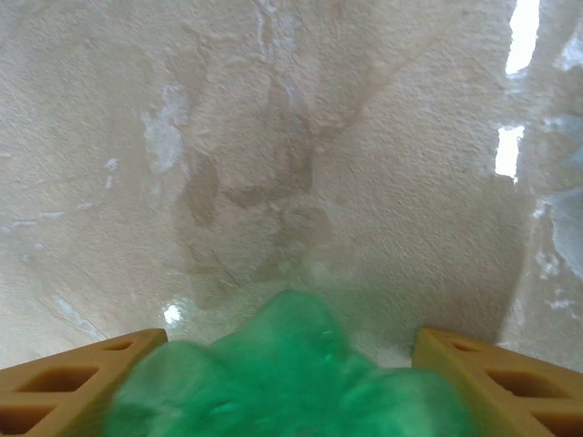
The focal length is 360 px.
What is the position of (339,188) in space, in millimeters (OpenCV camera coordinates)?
(11, -6, 78)

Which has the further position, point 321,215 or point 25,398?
point 321,215

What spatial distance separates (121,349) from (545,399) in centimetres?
8.3

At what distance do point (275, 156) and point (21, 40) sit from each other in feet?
0.195

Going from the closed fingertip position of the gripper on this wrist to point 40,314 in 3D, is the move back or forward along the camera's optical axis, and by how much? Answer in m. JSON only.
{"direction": "forward", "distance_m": 0.019}

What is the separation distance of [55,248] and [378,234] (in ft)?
0.289

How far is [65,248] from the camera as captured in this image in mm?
99

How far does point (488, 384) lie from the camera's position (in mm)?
64

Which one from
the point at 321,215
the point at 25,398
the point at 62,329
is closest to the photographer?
the point at 25,398

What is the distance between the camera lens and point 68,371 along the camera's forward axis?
72 millimetres

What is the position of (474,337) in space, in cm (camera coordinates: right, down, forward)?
(4.6, 3.0, 8.9)

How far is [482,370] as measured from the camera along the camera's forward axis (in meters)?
0.069

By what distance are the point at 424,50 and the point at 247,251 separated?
58mm

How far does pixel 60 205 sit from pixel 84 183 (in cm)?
1.1

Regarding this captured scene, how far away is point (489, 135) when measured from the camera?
0.223 ft

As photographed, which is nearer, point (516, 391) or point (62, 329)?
point (516, 391)

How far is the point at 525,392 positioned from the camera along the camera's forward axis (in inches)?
2.81

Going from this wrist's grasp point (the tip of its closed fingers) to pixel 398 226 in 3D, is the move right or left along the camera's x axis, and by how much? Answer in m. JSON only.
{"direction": "right", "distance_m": 0.023}

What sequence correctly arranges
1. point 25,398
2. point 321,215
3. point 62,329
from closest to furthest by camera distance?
point 25,398, point 321,215, point 62,329

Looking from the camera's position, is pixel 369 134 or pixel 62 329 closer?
pixel 369 134

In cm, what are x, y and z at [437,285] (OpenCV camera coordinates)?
(3.5, 1.6, 8.4)

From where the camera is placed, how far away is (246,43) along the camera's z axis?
0.068 m

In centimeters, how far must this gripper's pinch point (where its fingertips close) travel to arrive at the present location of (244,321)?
1.5

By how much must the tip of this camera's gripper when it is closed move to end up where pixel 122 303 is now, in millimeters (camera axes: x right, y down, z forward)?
(-50, -8, 11)

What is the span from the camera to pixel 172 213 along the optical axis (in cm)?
8.8

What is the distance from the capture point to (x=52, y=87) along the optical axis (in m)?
0.079

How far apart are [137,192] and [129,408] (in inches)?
1.86
